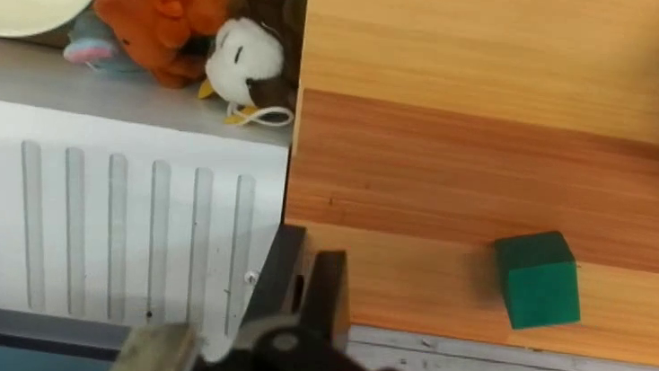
What is the Euclidean distance between the spot at (484, 30) and the cube near (540, 288)?
A: 0.11 m
B: 0.06 m
C: 0.20 m
D: 0.35 m
Answer:
A
Let me check the distance from the spot at (282, 257) to the spot at (338, 165).
A: 0.05 m
B: 0.10 m
C: 0.07 m
D: 0.15 m
Answer:
A
distance from camera to the cube near (540, 288)?
A: 0.27 m
B: 0.42 m
Answer:
A
